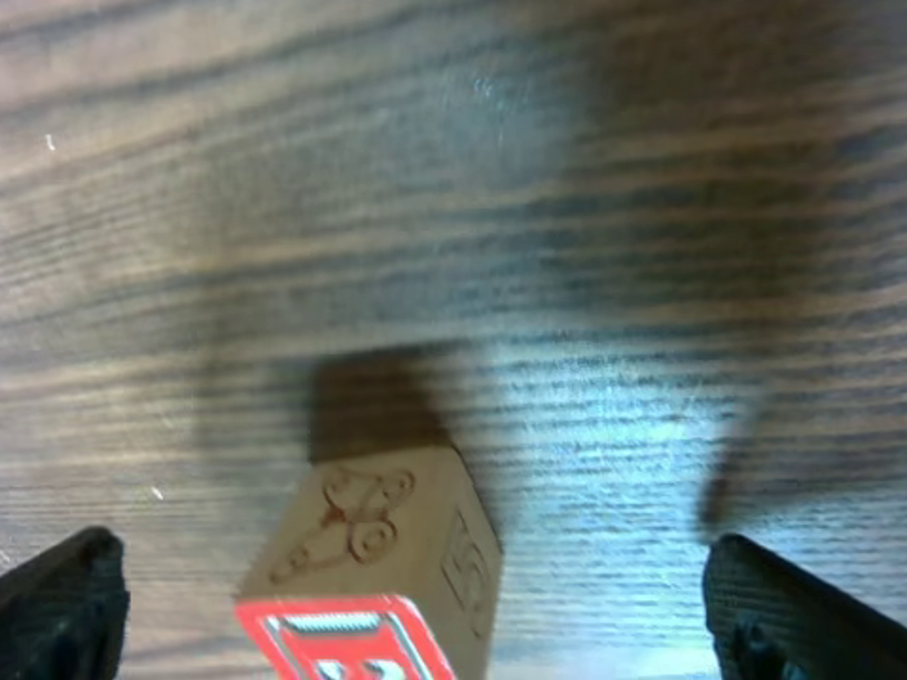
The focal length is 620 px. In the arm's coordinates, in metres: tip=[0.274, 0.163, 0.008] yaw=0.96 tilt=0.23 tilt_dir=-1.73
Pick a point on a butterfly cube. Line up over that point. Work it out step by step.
Butterfly cube: at (368, 593)
Spot straight below the gripper: (426, 564)
Gap right in the image ≈ -0.005 m
Gap up in the image ≈ 0.006 m (measured parallel to the ground, though from here the point appears below the landing spot)
Image right, in the arm's axes = (cos(yaw), sin(yaw)) = (cos(0.96), sin(0.96)) = (0.574, 0.819)
Image up, in the arm's axes = (-sin(yaw), cos(yaw)) = (-0.819, 0.574)
Move = gap right × image right + gap up × image up = -0.005 × (0.574, 0.819) + 0.006 × (-0.819, 0.574) = (-0.008, -0.001) m
Target = tip + move = (0.274, 0.163) + (-0.008, -0.001) = (0.266, 0.162) m
Length of the move = √((-0.008)² + (-0.001)²) = 0.008 m
Lined up already (within 0.02 m)? 0.008 < 0.02, so yes
